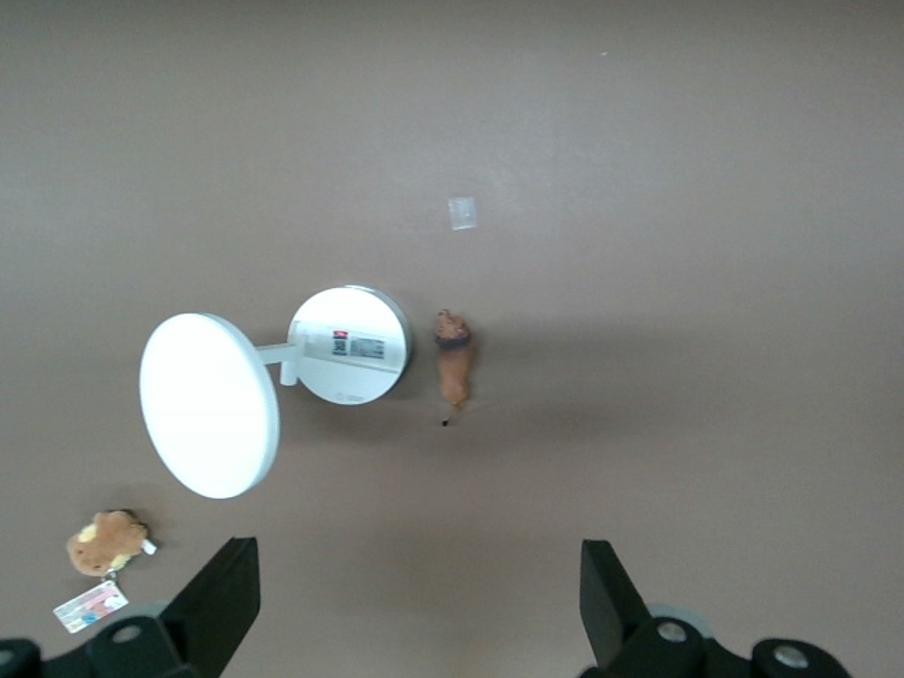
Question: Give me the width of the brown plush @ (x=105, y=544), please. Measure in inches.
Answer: 2.2 in

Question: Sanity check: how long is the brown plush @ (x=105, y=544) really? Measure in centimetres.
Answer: 8.0 cm

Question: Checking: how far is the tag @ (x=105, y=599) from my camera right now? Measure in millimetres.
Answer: 652 mm

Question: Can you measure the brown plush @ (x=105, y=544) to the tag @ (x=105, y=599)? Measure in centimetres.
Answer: 9.6 cm

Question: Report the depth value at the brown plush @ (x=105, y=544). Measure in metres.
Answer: 0.610 m

